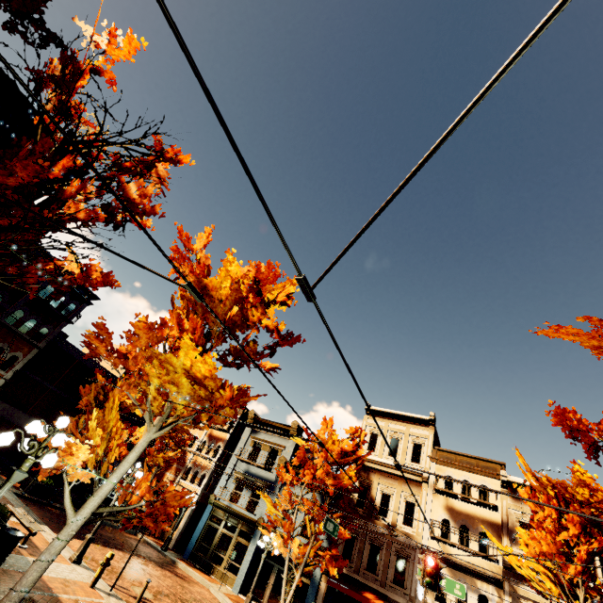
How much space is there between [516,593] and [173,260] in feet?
73.9

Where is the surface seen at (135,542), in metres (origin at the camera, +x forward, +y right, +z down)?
(20.33, -11.21, 16.23)

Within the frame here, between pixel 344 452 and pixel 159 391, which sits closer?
pixel 159 391

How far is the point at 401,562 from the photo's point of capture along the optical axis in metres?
17.8

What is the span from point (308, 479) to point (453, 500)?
9.26 m

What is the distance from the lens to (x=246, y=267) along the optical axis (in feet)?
28.8

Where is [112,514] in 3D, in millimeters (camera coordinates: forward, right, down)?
(21922, -13735, 15517)

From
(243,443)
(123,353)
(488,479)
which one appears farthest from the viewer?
(243,443)

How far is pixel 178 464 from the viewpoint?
28812 millimetres

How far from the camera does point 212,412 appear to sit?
7227 mm

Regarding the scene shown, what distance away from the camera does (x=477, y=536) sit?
17359 mm

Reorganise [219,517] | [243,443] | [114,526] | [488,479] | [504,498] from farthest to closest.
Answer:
[243,443], [219,517], [114,526], [488,479], [504,498]

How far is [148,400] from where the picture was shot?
25.1ft

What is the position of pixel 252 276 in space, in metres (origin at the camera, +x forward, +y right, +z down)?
(8.66, -1.39, -0.72)

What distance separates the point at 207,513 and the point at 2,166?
89.3ft

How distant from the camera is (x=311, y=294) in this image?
7.61 ft

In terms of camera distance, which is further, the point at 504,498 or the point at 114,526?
the point at 114,526

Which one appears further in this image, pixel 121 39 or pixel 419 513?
pixel 419 513

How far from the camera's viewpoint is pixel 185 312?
29.6 ft

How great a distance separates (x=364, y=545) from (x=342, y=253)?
76.7 feet

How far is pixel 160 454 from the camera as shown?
2353cm

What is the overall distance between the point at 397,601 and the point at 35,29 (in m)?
26.2

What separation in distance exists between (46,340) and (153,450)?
1135 centimetres
